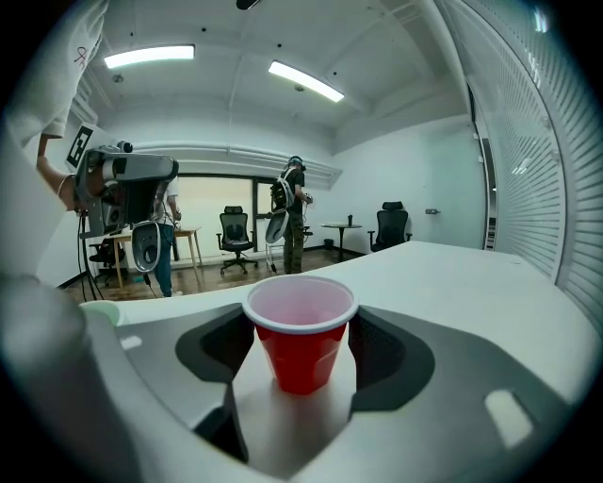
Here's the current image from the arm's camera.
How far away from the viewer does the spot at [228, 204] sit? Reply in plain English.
Seen from the camera, the spot at [228, 204] lies at a depth of 290 centimeters.
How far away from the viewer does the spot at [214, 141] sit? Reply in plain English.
Seen from the camera, the spot at [214, 141] lies at a depth of 221 centimeters.
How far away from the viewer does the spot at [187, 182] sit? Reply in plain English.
Seen from the camera, the spot at [187, 182] lies at a depth of 235 centimeters.
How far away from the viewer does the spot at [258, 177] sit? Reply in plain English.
Seen from the camera, the spot at [258, 177] lies at a depth of 312 centimeters.
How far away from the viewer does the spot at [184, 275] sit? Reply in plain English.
Seen from the camera, the spot at [184, 275] lies at a depth of 193 centimeters.
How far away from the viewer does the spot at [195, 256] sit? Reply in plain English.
Seen from the camera, the spot at [195, 256] lies at a depth of 254 centimeters.
